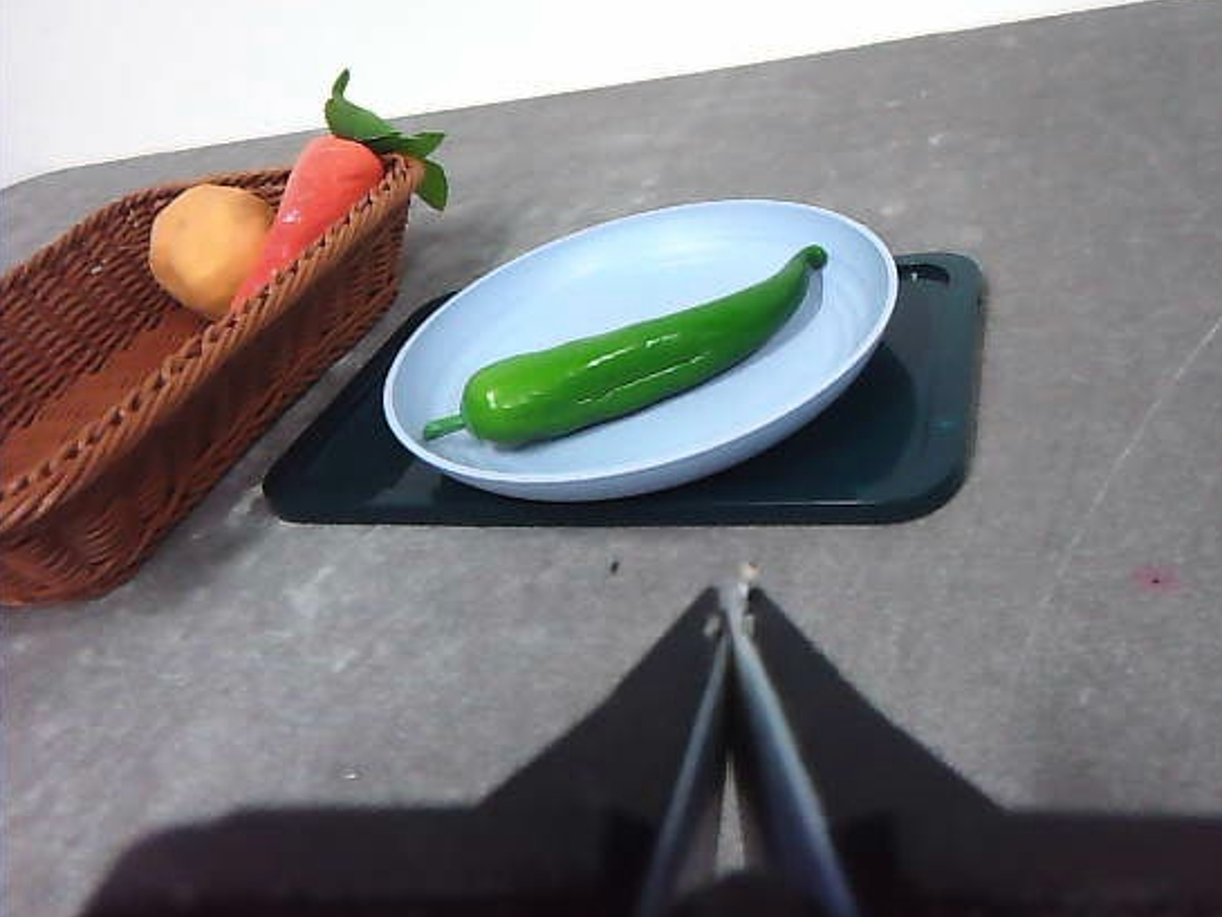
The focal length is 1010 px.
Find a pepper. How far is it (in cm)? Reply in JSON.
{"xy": [561, 388], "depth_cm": 35.9}
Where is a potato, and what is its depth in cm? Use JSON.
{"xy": [207, 236], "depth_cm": 47.4}
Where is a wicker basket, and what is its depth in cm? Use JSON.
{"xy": [133, 400], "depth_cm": 34.4}
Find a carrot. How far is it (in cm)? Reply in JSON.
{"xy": [337, 169], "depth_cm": 47.6}
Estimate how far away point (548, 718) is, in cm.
27.7
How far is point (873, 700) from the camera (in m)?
0.259
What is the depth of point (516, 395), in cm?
35.6
